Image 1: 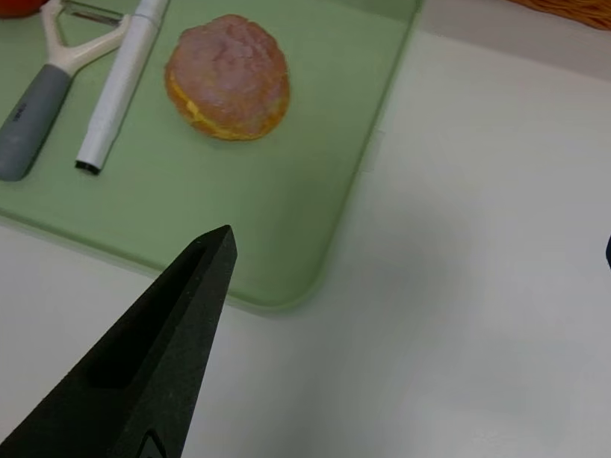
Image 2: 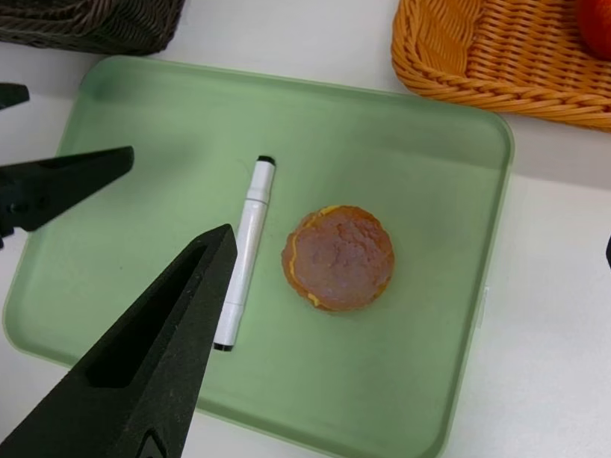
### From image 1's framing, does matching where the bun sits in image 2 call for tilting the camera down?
No.

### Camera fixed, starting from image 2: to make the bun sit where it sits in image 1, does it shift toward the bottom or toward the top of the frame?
Toward the top.

